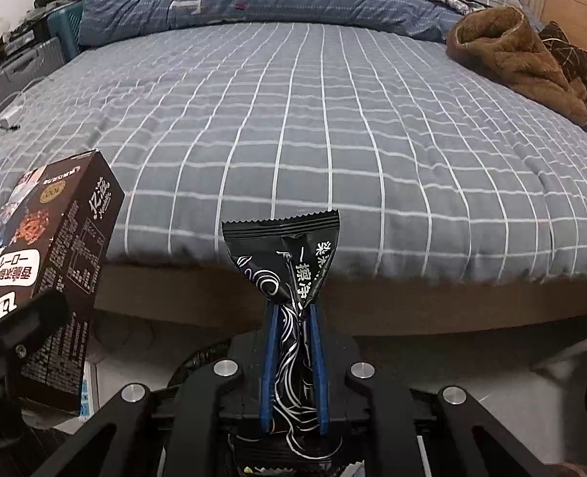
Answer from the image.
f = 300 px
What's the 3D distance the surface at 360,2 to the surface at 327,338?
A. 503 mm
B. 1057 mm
B
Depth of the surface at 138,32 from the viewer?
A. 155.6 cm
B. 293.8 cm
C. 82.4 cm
C
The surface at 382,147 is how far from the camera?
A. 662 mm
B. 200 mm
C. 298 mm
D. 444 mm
C
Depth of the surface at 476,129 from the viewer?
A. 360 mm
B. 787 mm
A
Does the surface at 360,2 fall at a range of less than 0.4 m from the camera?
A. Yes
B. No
B
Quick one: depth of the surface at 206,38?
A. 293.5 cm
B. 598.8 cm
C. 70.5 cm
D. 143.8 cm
C
